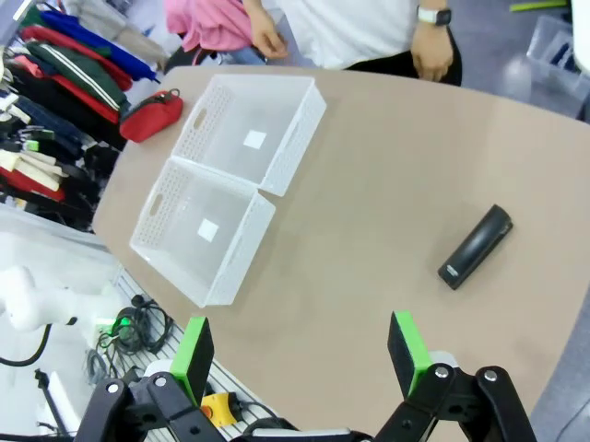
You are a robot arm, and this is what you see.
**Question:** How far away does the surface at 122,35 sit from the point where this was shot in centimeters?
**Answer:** It's 205 centimetres away.

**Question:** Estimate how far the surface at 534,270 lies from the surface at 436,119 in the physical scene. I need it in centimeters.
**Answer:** Estimated: 27 centimetres.

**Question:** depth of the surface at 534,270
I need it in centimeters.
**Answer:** Roughly 35 centimetres.

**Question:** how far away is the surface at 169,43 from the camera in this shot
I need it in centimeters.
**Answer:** Looks like 273 centimetres.

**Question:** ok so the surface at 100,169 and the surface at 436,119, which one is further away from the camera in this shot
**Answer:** The surface at 100,169 is the farther one.

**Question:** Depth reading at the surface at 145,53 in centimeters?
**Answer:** Close to 227 centimetres.

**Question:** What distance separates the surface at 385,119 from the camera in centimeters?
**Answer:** About 52 centimetres from the camera.

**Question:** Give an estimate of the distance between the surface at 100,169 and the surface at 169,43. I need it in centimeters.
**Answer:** Roughly 147 centimetres in a straight line.

